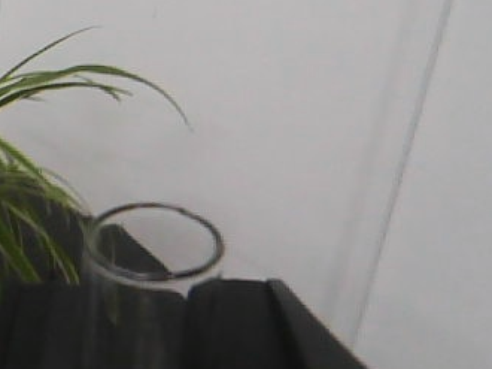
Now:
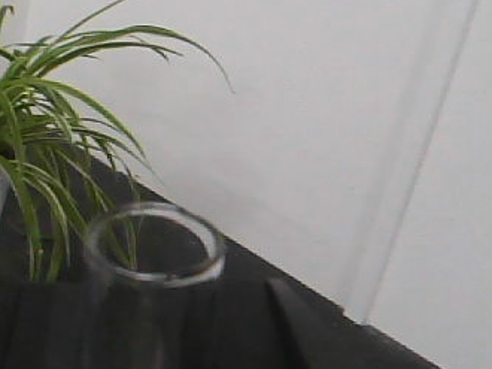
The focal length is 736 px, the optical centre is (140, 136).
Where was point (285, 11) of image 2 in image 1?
[240, 43]
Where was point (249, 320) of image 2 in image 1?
on the gripper
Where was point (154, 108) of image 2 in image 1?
[116, 149]
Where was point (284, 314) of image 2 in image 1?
on the gripper
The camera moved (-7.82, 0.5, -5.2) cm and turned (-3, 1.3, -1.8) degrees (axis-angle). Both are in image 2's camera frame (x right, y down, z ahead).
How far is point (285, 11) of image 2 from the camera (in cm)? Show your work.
In image 1: (240, 43)
Lens distortion: small
Without the rotation = (240, 43) rotated by (3, -1.3, 1.8) degrees = (227, 7)
Disparity in x = 227 − 285 = -58 px
Pixels from centre = 227 − 140 = 87 px
Depth = (focal length × move right − pixels from centre × move ahead) ÷ disparity = (736 × (-7.82) − 87 × (-5.2)) ÷ (-58) = (-5755.52 − (-452.4)) ÷ (-58) = -5303.12 ÷ (-58) = 91.4 cm
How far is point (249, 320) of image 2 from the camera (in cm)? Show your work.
In image 1: it moves with the camera, so can't triangulate
Depth by eye ≈ 10.5 cm
